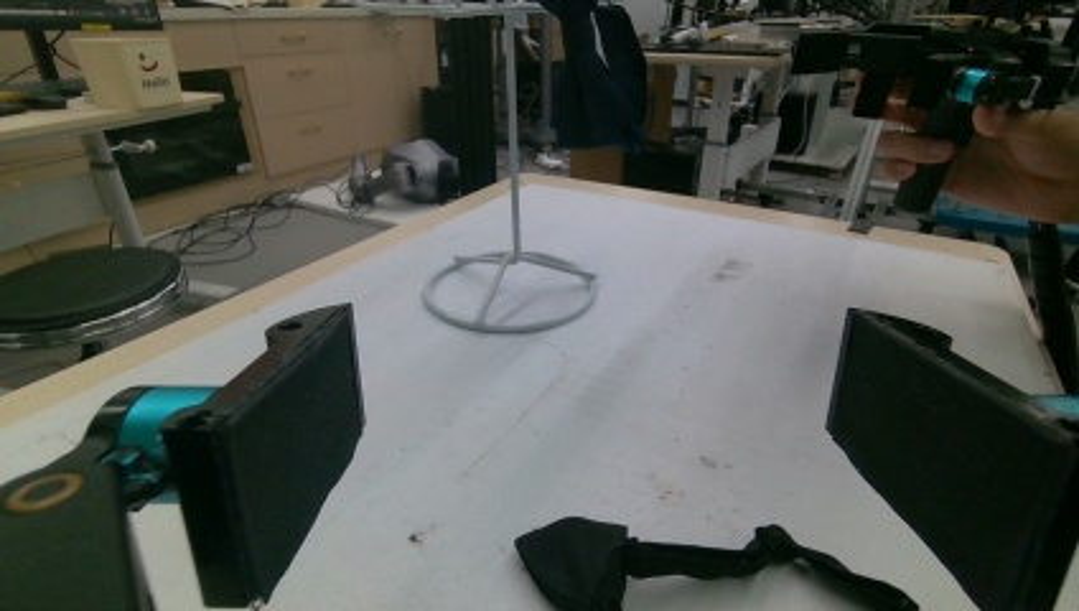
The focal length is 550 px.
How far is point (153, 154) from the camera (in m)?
2.266
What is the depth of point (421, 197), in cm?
247.4
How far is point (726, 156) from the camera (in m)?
2.087
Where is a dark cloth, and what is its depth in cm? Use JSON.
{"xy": [601, 98], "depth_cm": 29.8}
